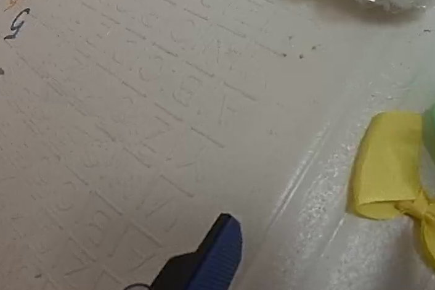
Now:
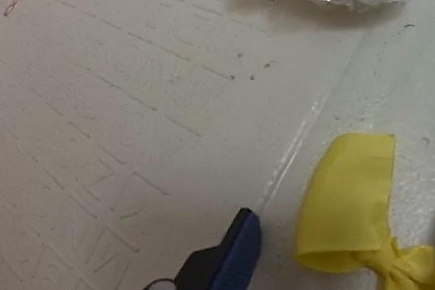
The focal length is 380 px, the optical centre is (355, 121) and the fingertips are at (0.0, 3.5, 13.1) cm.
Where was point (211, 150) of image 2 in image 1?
[265, 113]
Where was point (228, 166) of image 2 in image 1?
[280, 128]
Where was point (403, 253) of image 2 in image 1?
[434, 201]
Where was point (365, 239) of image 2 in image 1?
[402, 192]
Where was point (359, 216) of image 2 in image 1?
[396, 175]
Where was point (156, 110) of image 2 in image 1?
[214, 77]
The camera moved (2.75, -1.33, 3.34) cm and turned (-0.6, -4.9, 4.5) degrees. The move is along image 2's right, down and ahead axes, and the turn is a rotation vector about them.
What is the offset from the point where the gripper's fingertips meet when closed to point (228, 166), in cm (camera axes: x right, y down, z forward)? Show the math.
Same point in image 1: (280, 128)
Lens distortion: small
With the camera's turn undone = (280, 128) rotated by (0.6, 4.9, -4.5) degrees = (314, 128)
Parallax in x = 314 - 228 = 86 px
Pixels from centre = 314 - 355 = -41 px
Depth = (focal length * move right - pixels from centre * move ahead) / parallax = (380 * 2.75 - (-41) * 3.34) / 86 = (1045 - (-136.94)) / 86 = 1181.94 / 86 = 13.7 cm
Right of the camera: about -4.8 cm
Down from the camera: about 1.7 cm
From the fingertips = (right, down, depth) - fingertips = (-4.8, 1.7, 13.7) - (0.0, 3.5, 13.1) = (-4.8, -1.8, 0.6) cm
If I closed now, would that point be between the fingertips? maybe
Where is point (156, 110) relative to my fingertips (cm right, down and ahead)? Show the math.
Same point in image 1: (214, 77)
Lens distortion: too large to triangulate
Depth by eye: about 13.6 cm
Right of the camera: about -7.9 cm
Down from the camera: about -0.4 cm
From the fingertips = (right, down, depth) - fingertips = (-7.9, -0.4, 13.6) - (0.0, 3.5, 13.1) = (-7.9, -3.9, 0.5) cm
If I closed now, would that point be between the fingertips? no
